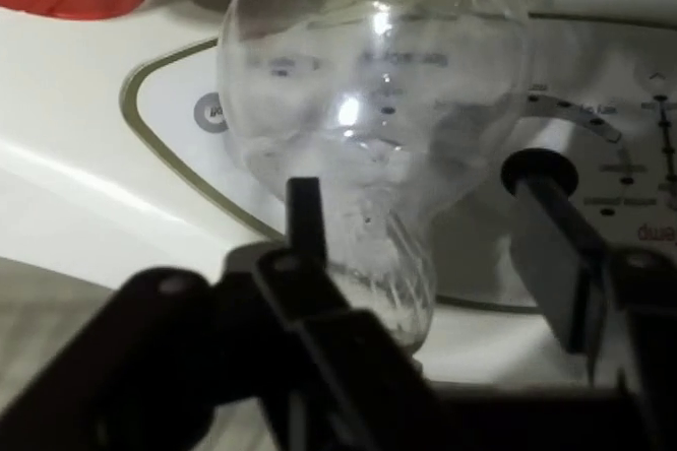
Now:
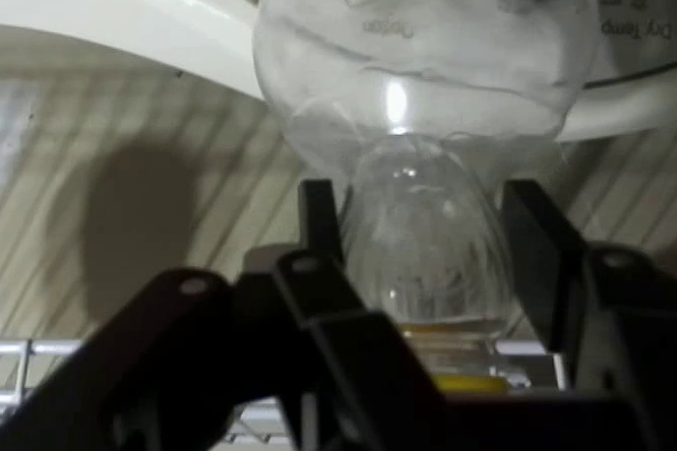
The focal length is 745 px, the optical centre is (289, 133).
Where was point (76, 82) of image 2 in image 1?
[3, 319]
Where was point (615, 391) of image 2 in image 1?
on the gripper
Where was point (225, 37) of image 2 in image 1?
[183, 250]
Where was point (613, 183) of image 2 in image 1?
hidden
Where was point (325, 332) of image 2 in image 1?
on the gripper
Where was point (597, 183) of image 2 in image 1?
hidden
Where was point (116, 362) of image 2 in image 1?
on the gripper
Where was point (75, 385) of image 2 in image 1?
on the gripper
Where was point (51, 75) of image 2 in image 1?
out of view
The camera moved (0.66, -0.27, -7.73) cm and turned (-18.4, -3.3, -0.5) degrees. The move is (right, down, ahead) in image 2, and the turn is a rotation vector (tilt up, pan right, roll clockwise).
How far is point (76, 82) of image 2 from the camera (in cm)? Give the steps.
In image 1: (3, 319)
Lens distortion: small
Corrected for the turn = (3, 319) rotated by (18.4, 3.3, 0.5) degrees = (58, 72)
Disparity in x = 58 − 76 = -18 px
Pixels from centre = 58 − 289 = -231 px
Depth = (focal length × move right − pixels from centre × move ahead) ÷ disparity = (745 × 0.66 − (-231) × (-7.73)) ÷ (-18) = (491.7 − 1785.63) ÷ (-18) = -1293.93 ÷ (-18) = 71.9 cm
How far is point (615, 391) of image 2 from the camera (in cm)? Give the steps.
In image 1: it moves with the camera, so can't triangulate
Depth by eye ≈ 9.7 cm
